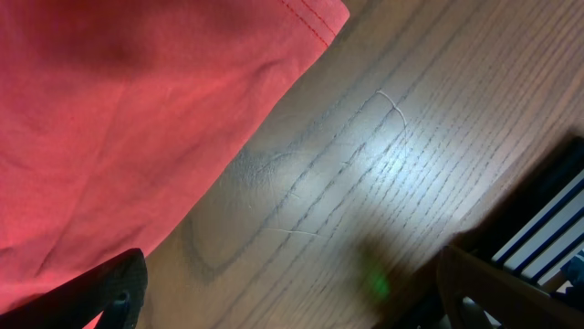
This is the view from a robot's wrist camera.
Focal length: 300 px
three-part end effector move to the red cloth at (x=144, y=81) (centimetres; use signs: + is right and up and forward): (-8.1, +4.4, +9.5)
